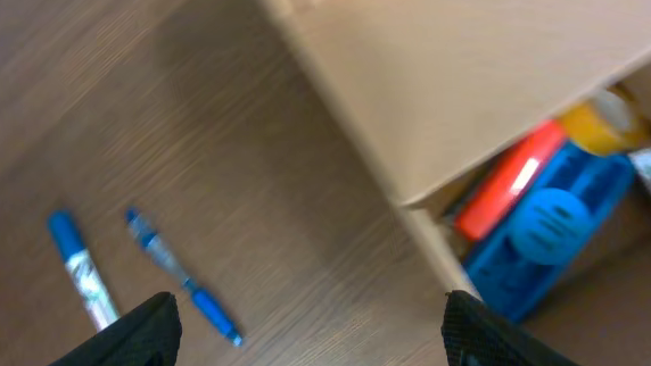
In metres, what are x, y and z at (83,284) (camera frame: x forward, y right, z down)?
(0.296, -0.198, 0.083)

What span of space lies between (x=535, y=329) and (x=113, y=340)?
0.284 metres

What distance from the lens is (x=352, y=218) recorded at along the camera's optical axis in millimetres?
295

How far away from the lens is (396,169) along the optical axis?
0.647ft

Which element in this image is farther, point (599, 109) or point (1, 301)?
point (1, 301)

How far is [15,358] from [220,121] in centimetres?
28.0

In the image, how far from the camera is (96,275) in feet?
0.991

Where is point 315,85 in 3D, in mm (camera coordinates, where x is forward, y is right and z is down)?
(290, -8, -77)

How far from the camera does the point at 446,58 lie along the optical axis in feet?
0.659

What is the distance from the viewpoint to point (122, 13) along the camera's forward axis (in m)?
0.295

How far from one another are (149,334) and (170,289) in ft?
0.835

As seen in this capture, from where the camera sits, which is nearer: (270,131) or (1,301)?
(270,131)

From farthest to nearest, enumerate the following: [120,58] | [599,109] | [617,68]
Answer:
1. [120,58]
2. [599,109]
3. [617,68]

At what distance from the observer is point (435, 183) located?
0.634 ft

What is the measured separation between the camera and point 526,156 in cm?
25.2

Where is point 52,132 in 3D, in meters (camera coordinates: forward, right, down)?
(0.304, -0.231, -0.043)

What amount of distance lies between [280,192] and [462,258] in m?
0.152

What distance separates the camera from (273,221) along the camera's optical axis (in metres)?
0.299

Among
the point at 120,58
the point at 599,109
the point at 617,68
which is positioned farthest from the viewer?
the point at 120,58

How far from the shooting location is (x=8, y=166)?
30.8 centimetres

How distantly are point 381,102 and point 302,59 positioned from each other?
0.370 ft

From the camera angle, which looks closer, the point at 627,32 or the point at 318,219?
the point at 627,32

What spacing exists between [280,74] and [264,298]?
18.2cm
